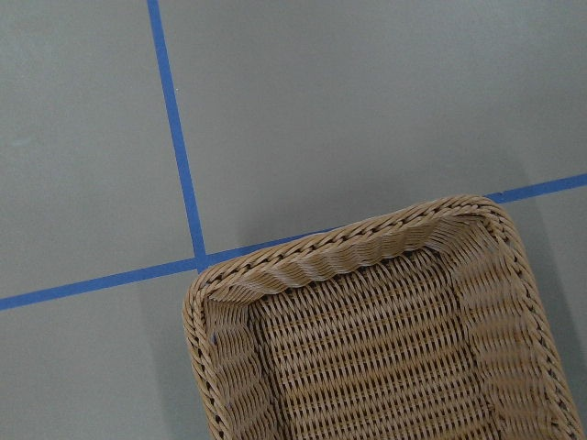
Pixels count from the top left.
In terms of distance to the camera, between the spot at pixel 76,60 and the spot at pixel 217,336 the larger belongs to the spot at pixel 76,60.
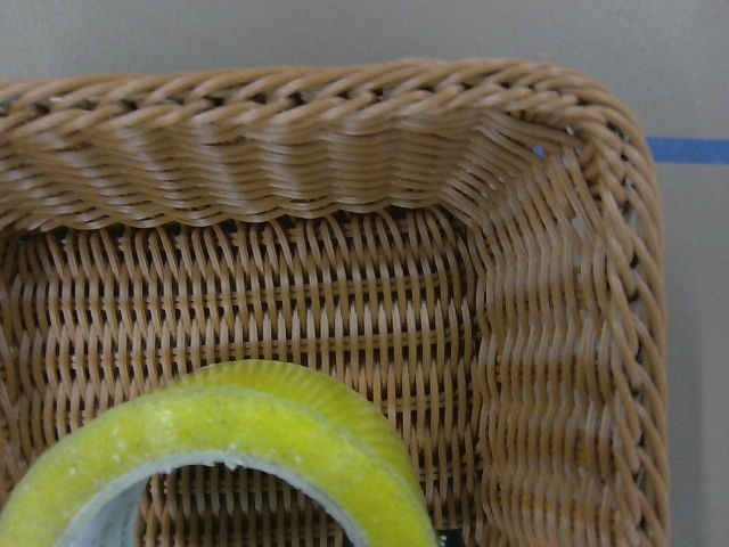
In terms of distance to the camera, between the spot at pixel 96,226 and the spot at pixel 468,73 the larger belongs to the spot at pixel 96,226.
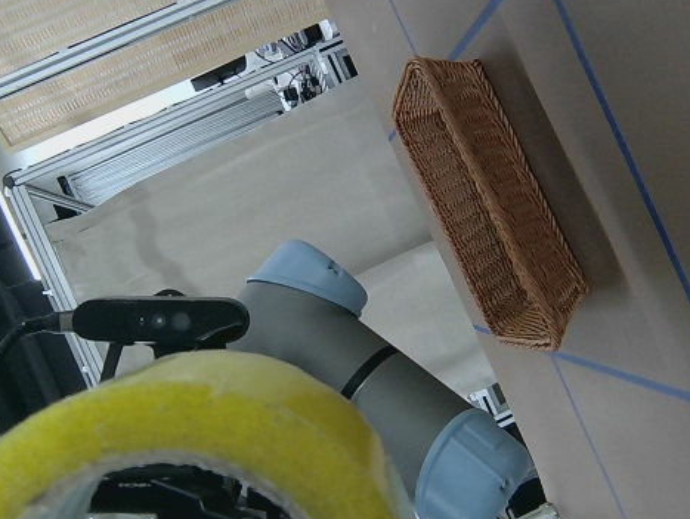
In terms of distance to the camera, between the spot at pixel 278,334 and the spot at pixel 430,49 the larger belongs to the spot at pixel 430,49.
